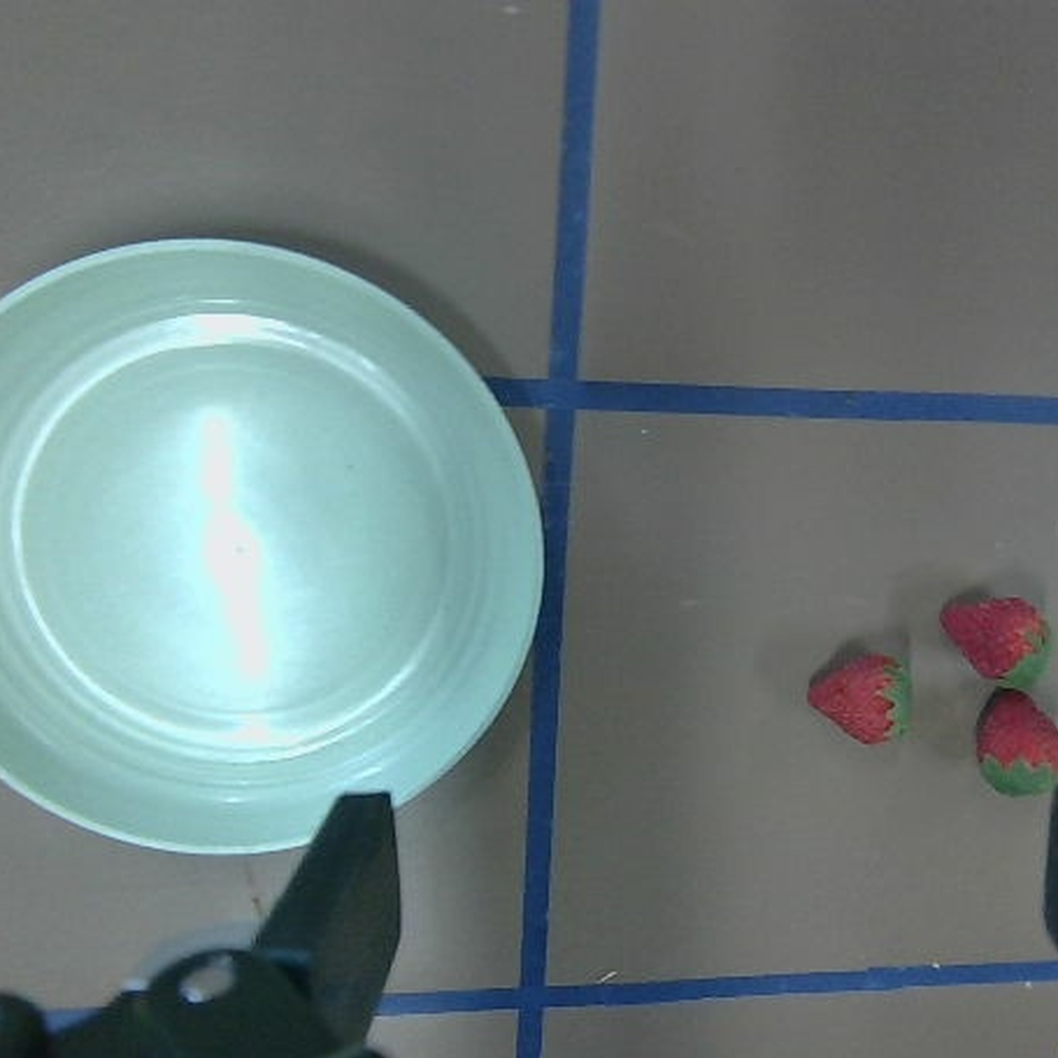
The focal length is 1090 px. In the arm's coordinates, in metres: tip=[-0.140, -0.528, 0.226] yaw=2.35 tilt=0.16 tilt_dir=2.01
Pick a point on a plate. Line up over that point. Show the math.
Plate: at (212, 522)
Going straight down, the gripper lands at: (590, 502)
Error right in the picture ≈ -0.124 m
Error up in the picture ≈ 0.001 m
Picture right, in the arm's axes = (cos(yaw), sin(yaw)) = (cos(2.35), sin(2.35)) = (-0.703, 0.711)
Picture up, in the arm's axes = (-sin(yaw), cos(yaw)) = (-0.711, -0.703)
Move = error right × picture right + error up × picture up = -0.124 × (-0.703, 0.711) + 0.001 × (-0.711, -0.703) = (0.086, -0.089) m
Target = tip + move = (-0.140, -0.528) + (0.086, -0.089) = (-0.054, -0.617) m
Distance to move = √(0.086² + (-0.089)²) = 0.124 m
Lined up already (within 0.02 m)? 0.124 ≥ 0.02, so no
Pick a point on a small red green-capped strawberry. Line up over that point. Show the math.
Small red green-capped strawberry: at (863, 696)
Going straight down, the gripper lands at: (590, 502)
Error right in the picture ≈ 0.093 m
Error up in the picture ≈ -0.071 m
Picture right, in the arm's axes = (cos(yaw), sin(yaw)) = (cos(2.35), sin(2.35)) = (-0.703, 0.711)
Picture up, in the arm's axes = (-sin(yaw), cos(yaw)) = (-0.711, -0.703)
Move = error right × picture right + error up × picture up = 0.093 × (-0.703, 0.711) + (-0.071) × (-0.711, -0.703) = (-0.015, 0.116) m
Target = tip + move = (-0.140, -0.528) + (-0.015, 0.116) = (-0.155, -0.412) m
Distance to move = √((-0.015)² + 0.116²) = 0.117 m
Lined up already (within 0.02 m)? 0.117 ≥ 0.02, so no
